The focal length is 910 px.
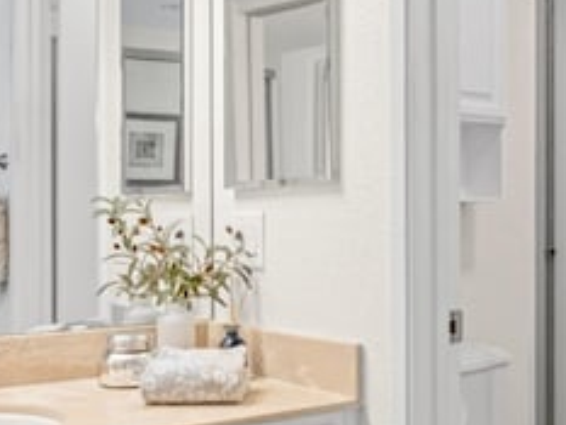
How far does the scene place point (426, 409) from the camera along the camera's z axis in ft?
5.52

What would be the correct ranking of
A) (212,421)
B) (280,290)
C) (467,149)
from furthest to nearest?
(467,149), (280,290), (212,421)

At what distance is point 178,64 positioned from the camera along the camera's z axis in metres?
2.23

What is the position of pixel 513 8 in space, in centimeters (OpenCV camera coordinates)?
(72, -64, 278)

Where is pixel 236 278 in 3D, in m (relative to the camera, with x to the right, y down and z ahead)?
(-0.10, 0.15, 2.08)

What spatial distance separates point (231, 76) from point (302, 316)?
59cm

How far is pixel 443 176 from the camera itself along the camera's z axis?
170 centimetres

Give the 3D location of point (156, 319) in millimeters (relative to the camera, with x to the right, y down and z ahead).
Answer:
(-287, 248, 2137)

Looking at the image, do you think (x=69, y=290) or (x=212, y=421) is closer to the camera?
(x=212, y=421)

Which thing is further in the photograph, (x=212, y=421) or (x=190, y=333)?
(x=190, y=333)

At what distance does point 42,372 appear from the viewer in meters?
1.99

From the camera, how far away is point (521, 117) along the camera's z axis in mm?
2787

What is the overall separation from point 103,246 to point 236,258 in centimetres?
31

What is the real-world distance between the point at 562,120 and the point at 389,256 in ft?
4.24

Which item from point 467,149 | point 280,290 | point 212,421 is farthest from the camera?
point 467,149

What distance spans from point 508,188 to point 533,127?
217 millimetres

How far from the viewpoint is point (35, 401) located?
179 centimetres

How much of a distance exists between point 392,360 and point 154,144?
845 mm

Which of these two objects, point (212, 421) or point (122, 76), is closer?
point (212, 421)

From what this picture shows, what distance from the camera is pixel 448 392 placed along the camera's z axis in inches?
67.3

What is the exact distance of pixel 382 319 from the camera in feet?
5.63

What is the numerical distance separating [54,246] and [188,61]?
1.77 ft

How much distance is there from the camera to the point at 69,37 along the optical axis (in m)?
2.16
